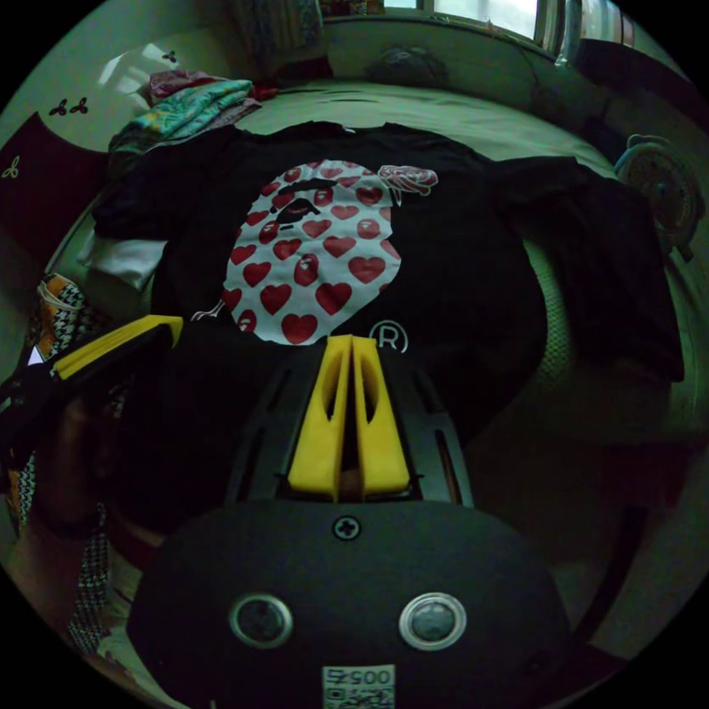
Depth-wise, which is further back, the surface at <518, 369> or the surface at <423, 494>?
The surface at <518, 369>.
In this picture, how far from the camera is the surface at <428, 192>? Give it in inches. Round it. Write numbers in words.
Twelve inches.
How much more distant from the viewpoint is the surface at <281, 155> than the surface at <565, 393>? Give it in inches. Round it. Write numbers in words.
Seven inches.
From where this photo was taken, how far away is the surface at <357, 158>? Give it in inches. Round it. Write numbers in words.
Fourteen inches.
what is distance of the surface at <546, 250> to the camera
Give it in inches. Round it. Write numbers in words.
Ten inches.
